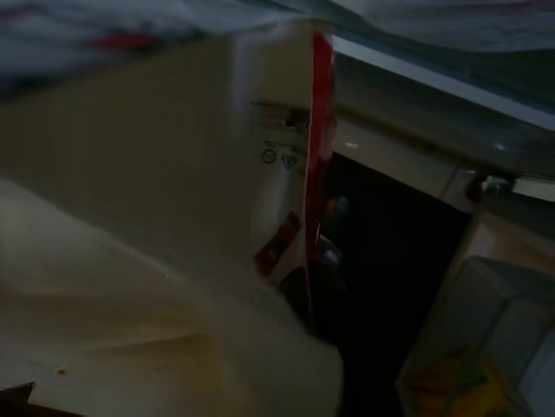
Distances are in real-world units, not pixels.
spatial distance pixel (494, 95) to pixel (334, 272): 0.252m
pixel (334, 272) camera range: 0.083m
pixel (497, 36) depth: 0.243m
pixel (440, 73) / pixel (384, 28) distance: 0.057m
